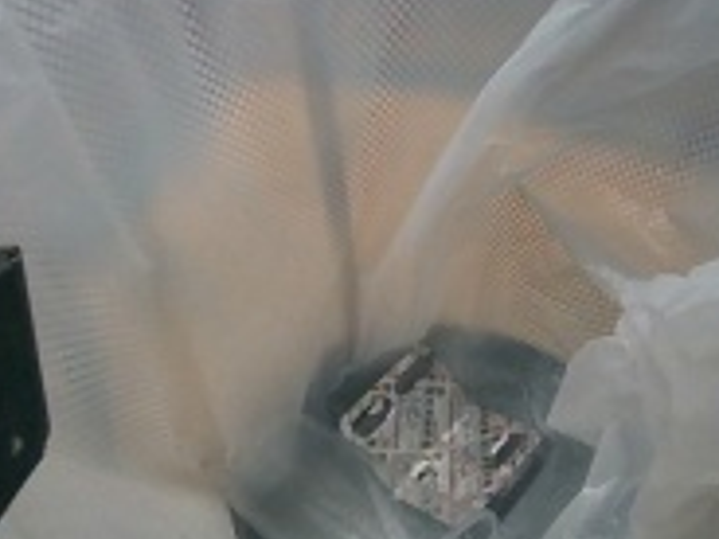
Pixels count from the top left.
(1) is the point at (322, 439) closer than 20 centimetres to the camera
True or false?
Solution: false
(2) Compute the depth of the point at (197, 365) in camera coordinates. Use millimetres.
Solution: 298 millimetres
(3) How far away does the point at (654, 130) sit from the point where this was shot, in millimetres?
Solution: 249 millimetres
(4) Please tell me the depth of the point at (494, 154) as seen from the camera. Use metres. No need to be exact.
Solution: 0.28 metres
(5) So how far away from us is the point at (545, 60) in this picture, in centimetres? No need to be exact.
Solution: 24 centimetres
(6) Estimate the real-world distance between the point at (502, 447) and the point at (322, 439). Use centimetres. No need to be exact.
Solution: 8 centimetres
